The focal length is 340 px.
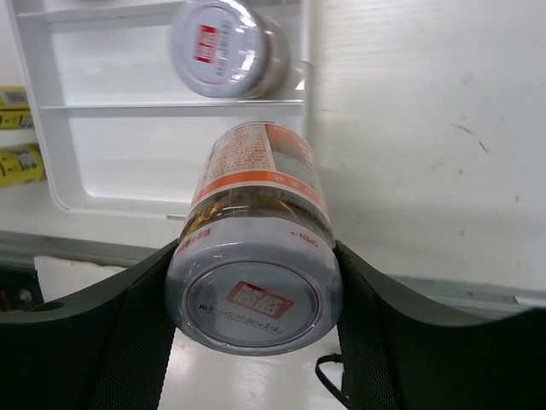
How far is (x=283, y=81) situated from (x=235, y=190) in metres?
0.20

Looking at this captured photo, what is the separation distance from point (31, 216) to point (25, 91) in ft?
0.54

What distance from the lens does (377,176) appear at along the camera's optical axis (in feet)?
0.99

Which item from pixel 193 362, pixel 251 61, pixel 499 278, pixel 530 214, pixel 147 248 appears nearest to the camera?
pixel 251 61

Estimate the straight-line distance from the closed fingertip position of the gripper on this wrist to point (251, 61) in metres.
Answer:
0.12

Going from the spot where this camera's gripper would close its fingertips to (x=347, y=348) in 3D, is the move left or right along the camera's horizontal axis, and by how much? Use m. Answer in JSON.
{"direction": "right", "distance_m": 0.032}

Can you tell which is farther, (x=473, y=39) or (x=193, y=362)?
(x=193, y=362)

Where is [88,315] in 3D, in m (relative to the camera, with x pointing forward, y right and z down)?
(0.070, -0.039, 0.022)

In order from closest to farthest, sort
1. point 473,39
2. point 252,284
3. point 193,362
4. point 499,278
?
point 252,284 < point 473,39 < point 499,278 < point 193,362

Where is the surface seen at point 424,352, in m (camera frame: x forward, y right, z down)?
(0.056, 0.025, 0.024)

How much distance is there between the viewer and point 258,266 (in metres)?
0.10

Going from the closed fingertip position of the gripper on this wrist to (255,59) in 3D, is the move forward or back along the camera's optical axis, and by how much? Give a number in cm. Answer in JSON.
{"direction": "forward", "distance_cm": 5.4}

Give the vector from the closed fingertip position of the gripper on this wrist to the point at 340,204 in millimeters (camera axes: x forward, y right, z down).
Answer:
(170, 71, -22)

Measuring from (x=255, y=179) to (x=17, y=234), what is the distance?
1.527 feet

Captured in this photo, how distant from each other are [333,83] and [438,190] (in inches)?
5.20

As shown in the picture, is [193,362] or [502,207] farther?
[193,362]

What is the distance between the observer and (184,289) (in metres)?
0.11

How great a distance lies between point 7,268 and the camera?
1.484 ft

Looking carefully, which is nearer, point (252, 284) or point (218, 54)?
point (252, 284)

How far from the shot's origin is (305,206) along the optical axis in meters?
0.12

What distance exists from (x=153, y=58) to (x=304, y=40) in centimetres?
14.6

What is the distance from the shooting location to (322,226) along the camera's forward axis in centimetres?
11.9

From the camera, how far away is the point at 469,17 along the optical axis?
25.0 centimetres

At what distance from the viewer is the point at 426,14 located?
0.26 metres

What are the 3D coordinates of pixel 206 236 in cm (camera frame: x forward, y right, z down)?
(10.4, -2.1, 0.8)

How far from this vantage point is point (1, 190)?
0.42 metres
